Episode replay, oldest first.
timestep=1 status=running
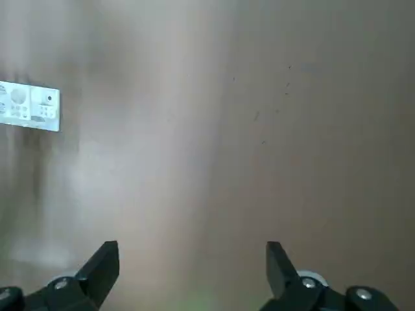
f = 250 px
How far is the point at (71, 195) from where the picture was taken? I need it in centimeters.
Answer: Close to 63.7 centimetres.
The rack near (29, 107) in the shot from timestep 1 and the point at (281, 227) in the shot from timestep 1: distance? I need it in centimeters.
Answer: About 66.8 centimetres, straight-line.
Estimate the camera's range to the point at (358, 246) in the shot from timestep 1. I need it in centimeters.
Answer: It's roughly 60.1 centimetres from the lens.
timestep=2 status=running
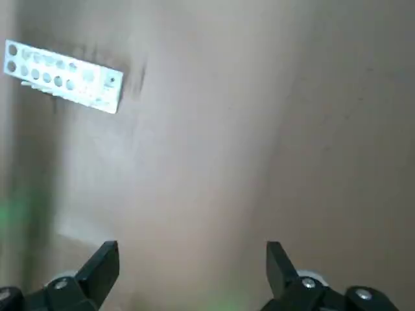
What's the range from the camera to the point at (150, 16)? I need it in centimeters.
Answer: Depth: 55.1 centimetres.
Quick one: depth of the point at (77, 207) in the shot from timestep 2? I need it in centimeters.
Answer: I'd estimate 68.8 centimetres.
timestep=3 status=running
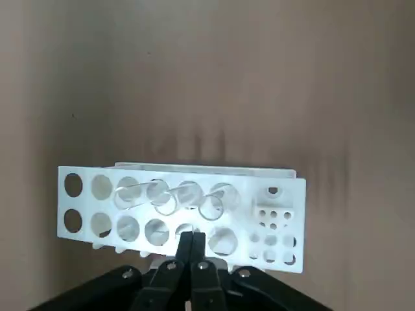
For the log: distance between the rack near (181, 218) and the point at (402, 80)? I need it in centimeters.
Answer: About 24.8 centimetres.
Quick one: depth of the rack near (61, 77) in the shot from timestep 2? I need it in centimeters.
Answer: 51.5 centimetres, roughly.
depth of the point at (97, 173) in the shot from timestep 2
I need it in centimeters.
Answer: About 65.5 centimetres.
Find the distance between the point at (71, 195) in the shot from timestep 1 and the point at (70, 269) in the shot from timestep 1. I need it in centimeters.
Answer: Looks like 21.3 centimetres.
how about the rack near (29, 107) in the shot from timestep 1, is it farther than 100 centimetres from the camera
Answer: No
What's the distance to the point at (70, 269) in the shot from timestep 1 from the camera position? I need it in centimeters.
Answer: Looks like 67.6 centimetres.
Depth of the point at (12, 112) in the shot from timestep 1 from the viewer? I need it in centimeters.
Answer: About 59.6 centimetres from the camera.
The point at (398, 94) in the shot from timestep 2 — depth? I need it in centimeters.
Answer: Estimated at 49.0 centimetres.
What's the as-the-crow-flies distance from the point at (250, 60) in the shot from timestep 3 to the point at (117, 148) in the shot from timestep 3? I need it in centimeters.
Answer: It comes to 19.9 centimetres.
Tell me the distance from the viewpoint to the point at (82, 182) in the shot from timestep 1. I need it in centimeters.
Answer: Looks like 62.8 centimetres.
